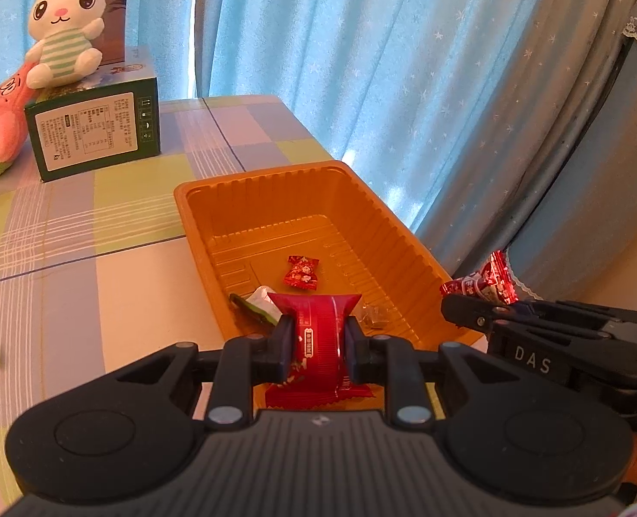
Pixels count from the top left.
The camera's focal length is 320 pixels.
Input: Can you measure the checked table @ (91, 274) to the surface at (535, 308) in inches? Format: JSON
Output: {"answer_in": 15}
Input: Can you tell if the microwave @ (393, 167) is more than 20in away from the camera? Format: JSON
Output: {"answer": null}
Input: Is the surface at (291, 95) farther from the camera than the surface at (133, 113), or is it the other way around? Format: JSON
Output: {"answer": "surface at (291, 95)"}
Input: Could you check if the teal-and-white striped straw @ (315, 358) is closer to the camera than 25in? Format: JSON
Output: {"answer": null}
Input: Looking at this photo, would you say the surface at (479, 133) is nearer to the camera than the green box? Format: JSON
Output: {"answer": false}
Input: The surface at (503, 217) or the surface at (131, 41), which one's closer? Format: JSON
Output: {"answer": "surface at (131, 41)"}
